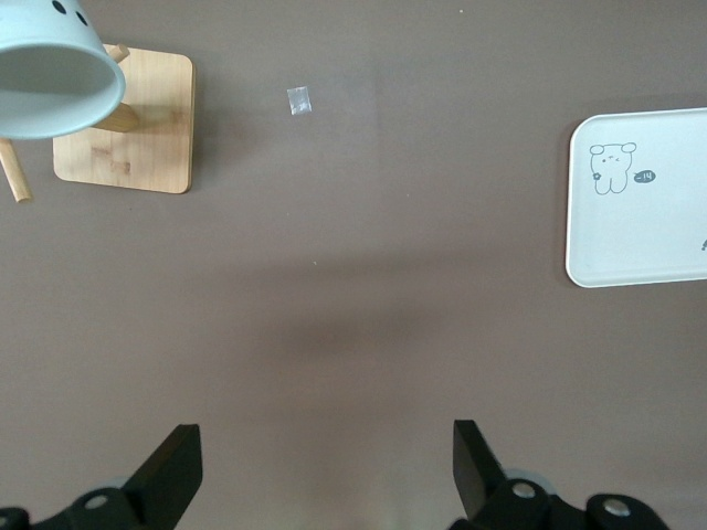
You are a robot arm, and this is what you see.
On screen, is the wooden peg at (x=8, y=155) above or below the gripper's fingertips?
Above.

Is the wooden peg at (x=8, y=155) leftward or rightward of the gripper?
Left.

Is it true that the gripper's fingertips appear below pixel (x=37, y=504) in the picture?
No.

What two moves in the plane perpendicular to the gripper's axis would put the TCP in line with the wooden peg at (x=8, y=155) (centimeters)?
Left by 23.0 centimeters, then up by 12.9 centimeters.

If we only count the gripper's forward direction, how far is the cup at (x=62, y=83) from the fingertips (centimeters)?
15.5 centimeters.

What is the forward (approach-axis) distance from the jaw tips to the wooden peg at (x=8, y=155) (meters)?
0.139 meters.

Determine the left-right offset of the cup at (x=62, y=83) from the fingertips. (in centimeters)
Left by 20.1 centimeters.

